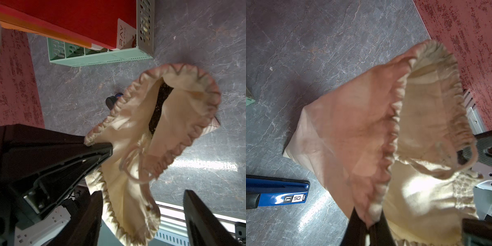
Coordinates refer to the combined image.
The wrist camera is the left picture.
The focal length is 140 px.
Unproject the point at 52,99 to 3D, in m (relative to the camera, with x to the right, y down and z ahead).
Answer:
(-0.306, -0.097, 0.659)

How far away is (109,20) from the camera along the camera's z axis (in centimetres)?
28.4

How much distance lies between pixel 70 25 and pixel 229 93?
1.104 ft

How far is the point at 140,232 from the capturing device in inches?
4.84

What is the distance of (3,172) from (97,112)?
1.402 feet

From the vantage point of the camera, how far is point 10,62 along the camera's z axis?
27.35 inches

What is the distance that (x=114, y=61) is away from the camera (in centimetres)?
43.0

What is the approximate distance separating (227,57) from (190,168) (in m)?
0.267

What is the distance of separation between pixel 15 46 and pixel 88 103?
0.487 metres

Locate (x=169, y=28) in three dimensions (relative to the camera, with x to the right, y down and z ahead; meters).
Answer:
(0.117, -0.222, 0.330)

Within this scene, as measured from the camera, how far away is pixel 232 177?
0.987 ft

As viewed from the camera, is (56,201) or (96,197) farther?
(56,201)

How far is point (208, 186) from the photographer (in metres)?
0.337

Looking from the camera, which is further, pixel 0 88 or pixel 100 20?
pixel 0 88

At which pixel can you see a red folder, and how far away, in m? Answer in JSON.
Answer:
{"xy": [74, 19], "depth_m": 0.238}

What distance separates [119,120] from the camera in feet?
0.377

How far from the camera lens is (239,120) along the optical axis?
27.6 cm

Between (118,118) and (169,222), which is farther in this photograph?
(169,222)
